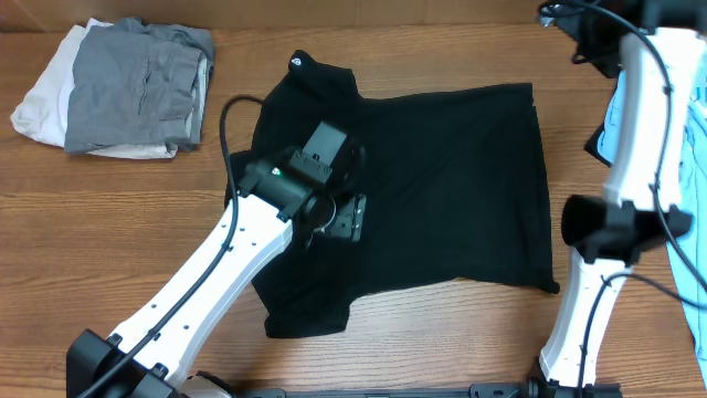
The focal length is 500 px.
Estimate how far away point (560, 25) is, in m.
0.671
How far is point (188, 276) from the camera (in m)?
0.442
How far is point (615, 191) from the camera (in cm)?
53.4
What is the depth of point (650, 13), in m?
0.494
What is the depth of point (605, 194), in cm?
55.6
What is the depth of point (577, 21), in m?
0.670
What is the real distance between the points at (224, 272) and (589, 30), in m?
0.538
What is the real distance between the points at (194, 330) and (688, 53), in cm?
53.4
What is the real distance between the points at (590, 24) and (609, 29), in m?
0.043
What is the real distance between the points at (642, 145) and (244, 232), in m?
0.408
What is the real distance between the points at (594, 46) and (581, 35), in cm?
2.3
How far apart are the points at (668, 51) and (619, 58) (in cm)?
18.9
